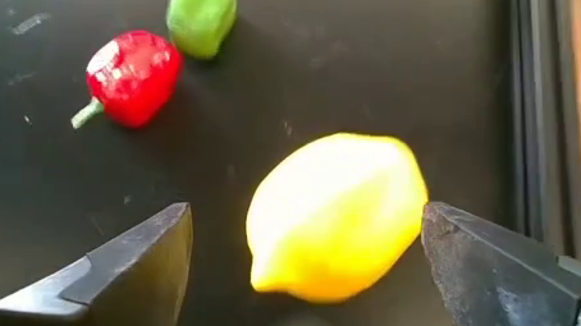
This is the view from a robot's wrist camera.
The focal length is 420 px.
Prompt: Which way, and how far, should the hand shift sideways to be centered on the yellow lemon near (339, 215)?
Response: The horizontal offset in the image from the tool tip to the yellow lemon near (339, 215) is 9 millimetres right.

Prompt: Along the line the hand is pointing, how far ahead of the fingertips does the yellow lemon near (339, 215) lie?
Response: Only counting the approach direction, the yellow lemon near (339, 215) is forward of the fingertip plane by 16 millimetres.

